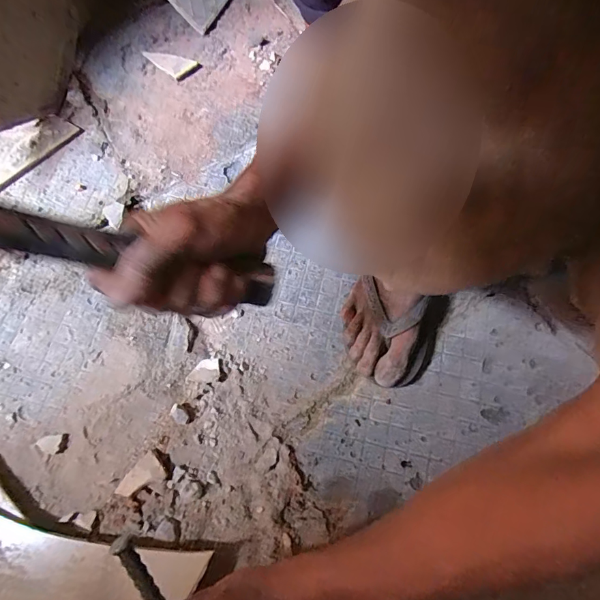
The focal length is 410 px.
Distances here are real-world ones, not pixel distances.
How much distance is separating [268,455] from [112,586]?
19.6 cm

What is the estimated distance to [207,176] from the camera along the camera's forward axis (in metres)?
0.634

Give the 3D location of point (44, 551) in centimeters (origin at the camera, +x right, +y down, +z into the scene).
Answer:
(-26.5, 26.1, 42.2)

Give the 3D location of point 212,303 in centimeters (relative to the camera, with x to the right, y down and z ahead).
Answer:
(-6.2, 0.3, 28.6)

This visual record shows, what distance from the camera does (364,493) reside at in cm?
46.9

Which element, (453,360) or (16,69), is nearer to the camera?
(453,360)

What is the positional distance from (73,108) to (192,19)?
0.858ft

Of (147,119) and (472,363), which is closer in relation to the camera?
(472,363)

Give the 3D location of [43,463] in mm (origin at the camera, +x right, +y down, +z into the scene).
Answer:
(-306, 195, 486)

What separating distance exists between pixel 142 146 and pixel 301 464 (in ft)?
1.777

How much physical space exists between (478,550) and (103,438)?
43.6cm

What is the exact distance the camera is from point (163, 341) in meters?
0.549

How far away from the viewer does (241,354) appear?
1.746ft

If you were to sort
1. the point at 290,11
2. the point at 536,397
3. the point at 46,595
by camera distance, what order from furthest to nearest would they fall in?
the point at 290,11, the point at 536,397, the point at 46,595

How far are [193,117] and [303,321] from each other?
39.8 cm

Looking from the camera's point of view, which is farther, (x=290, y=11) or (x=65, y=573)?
(x=290, y=11)

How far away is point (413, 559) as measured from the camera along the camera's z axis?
24.8 cm

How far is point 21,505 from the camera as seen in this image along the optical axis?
1.519 ft

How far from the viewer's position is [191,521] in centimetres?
46.0

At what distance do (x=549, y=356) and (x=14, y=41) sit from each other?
897mm

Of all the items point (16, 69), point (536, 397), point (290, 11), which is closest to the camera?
point (536, 397)

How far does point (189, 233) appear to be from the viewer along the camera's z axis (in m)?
0.265

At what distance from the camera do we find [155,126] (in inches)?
26.43
